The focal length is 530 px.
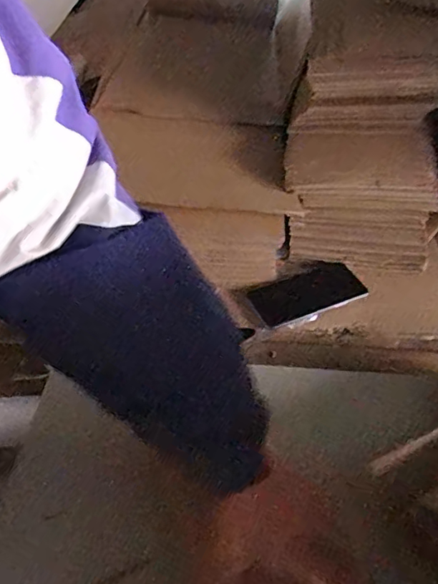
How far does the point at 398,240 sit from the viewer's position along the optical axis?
0.80 m

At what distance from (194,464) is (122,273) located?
144mm

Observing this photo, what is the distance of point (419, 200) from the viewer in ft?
2.56

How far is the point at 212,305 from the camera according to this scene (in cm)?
37.2

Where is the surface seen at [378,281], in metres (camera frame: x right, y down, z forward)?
(0.247, -0.016, 0.814)

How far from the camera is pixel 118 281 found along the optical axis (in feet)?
1.16

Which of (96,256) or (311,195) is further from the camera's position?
(311,195)

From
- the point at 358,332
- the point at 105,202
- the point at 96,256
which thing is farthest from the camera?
the point at 358,332

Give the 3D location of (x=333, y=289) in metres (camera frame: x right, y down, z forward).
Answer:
(0.167, -0.004, 0.770)

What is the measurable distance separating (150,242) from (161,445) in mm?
144

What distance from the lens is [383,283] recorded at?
0.81 meters

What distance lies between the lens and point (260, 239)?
0.78 meters

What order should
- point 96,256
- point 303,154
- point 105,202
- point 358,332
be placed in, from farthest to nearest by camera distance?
1. point 303,154
2. point 358,332
3. point 96,256
4. point 105,202

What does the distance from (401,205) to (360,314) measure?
0.18 metres

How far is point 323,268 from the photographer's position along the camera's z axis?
31.79 inches

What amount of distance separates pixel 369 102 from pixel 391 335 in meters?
0.39

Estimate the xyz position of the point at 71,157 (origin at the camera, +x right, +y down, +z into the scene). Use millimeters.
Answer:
(-78, -71, 277)

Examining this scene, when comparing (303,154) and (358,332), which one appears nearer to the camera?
(358,332)

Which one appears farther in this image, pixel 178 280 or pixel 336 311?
pixel 336 311

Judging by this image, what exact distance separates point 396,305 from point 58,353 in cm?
56.6

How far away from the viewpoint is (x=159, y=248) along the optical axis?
35.2 cm

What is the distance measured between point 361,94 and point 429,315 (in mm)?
373

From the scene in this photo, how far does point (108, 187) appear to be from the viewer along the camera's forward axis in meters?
0.30
